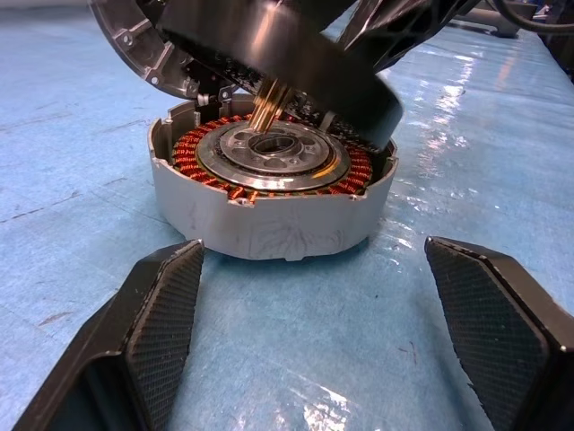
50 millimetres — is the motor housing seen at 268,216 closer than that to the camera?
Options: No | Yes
No

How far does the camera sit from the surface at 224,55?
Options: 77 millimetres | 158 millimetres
77 millimetres

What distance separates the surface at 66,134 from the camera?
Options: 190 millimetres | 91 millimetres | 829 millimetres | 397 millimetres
190 millimetres

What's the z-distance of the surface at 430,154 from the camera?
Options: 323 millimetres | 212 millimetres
212 millimetres

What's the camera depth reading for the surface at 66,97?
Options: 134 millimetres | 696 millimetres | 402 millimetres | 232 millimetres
232 millimetres

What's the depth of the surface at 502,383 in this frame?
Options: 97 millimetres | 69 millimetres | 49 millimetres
69 millimetres

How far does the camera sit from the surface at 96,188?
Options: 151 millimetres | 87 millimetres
151 millimetres

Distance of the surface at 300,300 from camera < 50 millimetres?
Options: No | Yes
No

